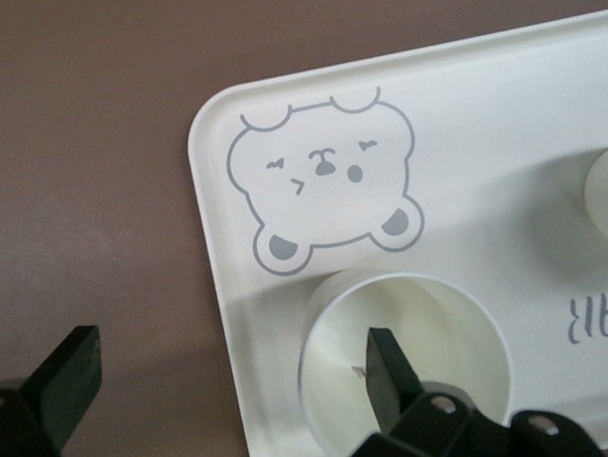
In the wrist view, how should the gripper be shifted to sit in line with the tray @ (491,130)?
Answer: Jog 13.7 cm right and 8.3 cm up.
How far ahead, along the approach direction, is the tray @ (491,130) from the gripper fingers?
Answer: 9.1 cm ahead.
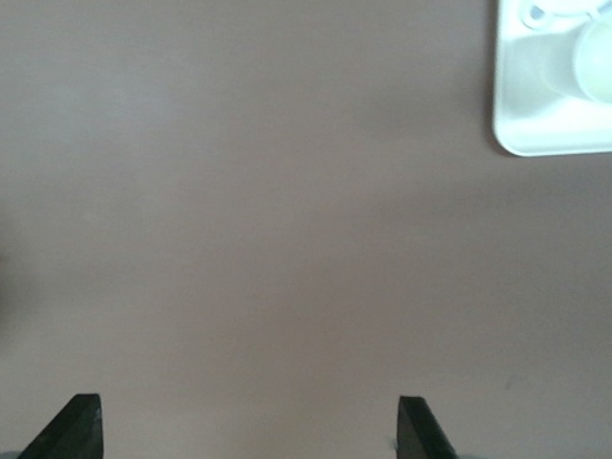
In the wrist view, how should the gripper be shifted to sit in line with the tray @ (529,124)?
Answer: Jog 25.3 cm right and 13.9 cm up.
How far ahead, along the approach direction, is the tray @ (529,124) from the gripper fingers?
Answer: 33.7 cm ahead.
